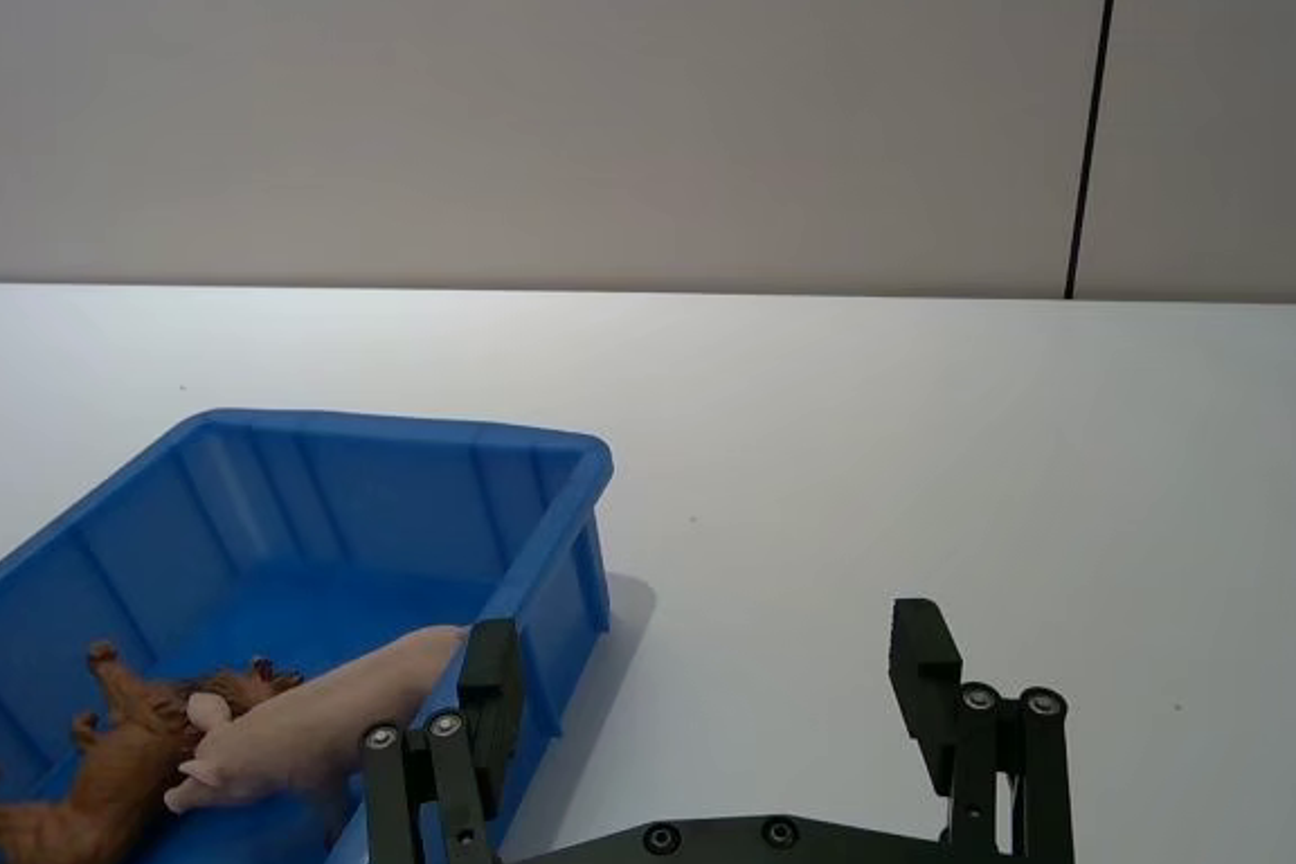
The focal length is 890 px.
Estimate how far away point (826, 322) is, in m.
0.501
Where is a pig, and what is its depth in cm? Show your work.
Position in the image: (295, 743)
Edges: (306, 682), (338, 795)
Size in the image = √((338 − 306)² + (795 − 682)²) = 117 px
True size ≈ 3.3 cm
Depth = focal length × true size ÷ size in the image = 890 × 3.3 ÷ 117 = 25.1 cm
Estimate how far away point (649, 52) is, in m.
0.488
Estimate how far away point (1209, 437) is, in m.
0.385
